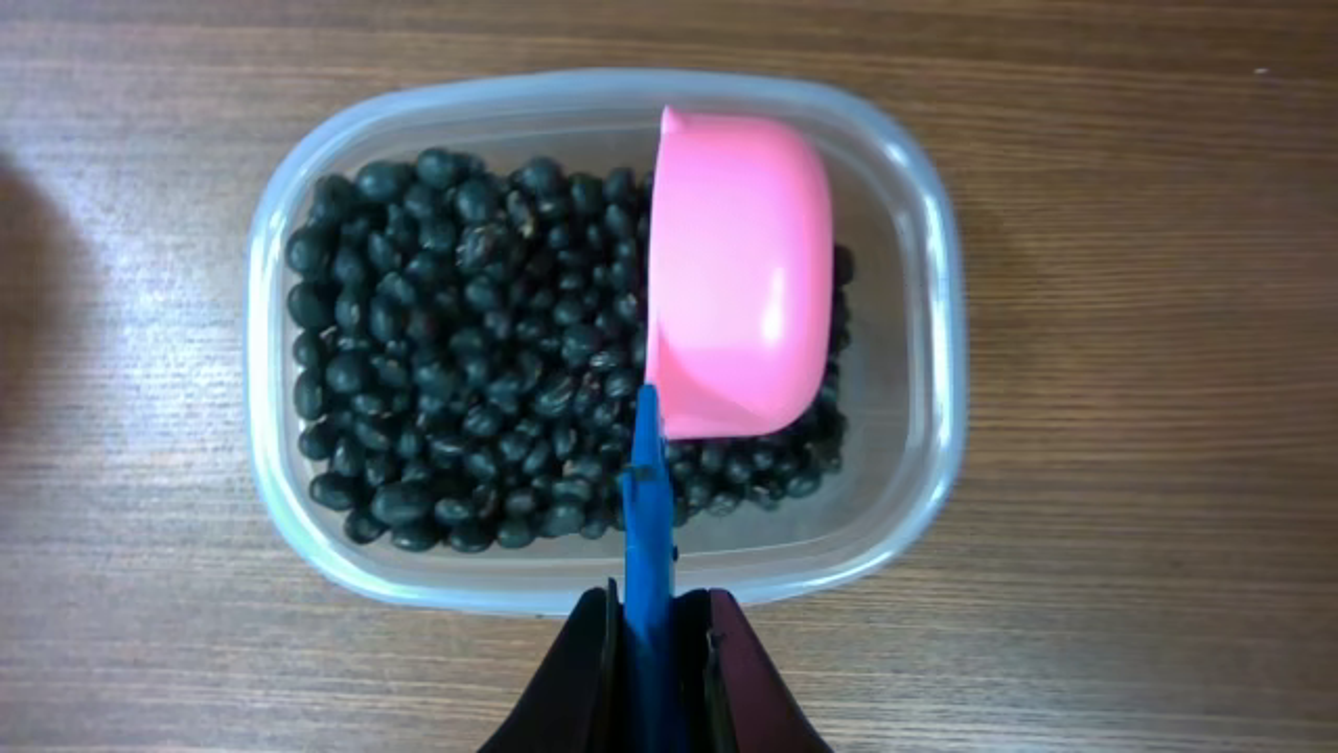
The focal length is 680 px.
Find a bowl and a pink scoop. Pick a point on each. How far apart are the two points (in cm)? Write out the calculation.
Bowl: pixel (578, 116), depth: about 15.4 cm
Pink scoop: pixel (741, 206), depth: about 13.2 cm
Offset across the image: about 4.3 cm
Depth offset = 15.4 - 13.2 = 2.2 cm
Total distance = sqrt(offset across the image^2 + depth offset^2) = sqrt(4.3^2 + 2.2^2) = 4.8 cm
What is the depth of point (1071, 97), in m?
0.23
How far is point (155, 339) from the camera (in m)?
0.22
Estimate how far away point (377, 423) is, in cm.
15.2
